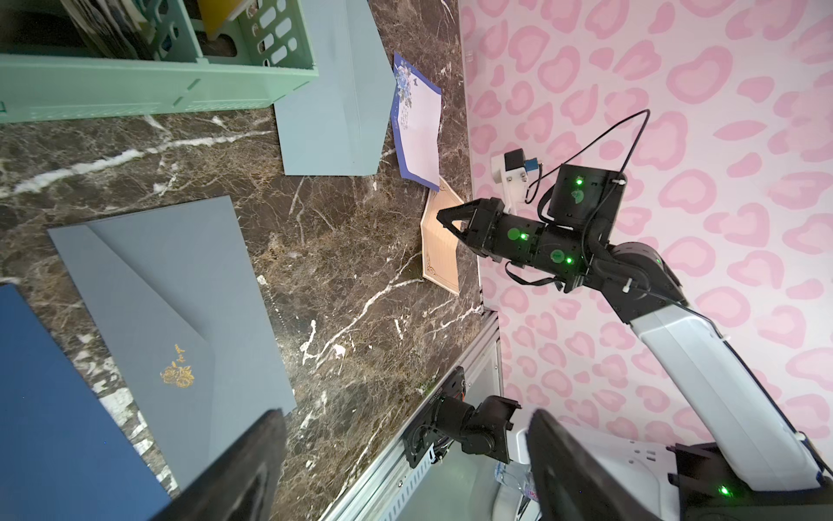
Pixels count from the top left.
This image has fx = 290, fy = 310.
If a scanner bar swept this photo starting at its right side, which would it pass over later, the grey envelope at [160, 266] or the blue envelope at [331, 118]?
the grey envelope
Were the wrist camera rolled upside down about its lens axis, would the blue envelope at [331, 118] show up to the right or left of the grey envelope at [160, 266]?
left
